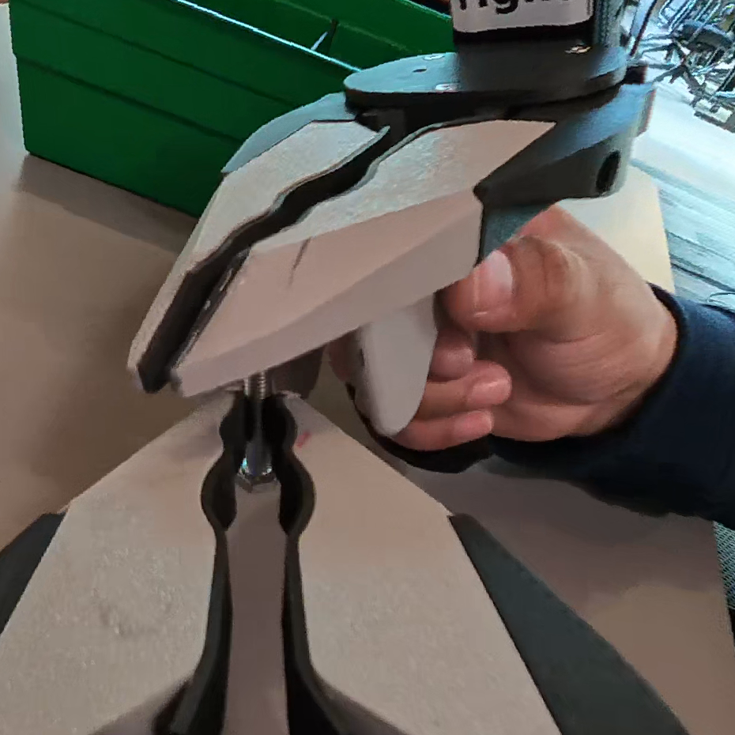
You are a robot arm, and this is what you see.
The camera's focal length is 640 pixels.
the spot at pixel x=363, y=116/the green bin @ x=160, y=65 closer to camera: The spot at pixel x=363, y=116
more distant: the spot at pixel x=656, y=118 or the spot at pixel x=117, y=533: The spot at pixel x=656, y=118
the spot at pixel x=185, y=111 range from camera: 33 cm
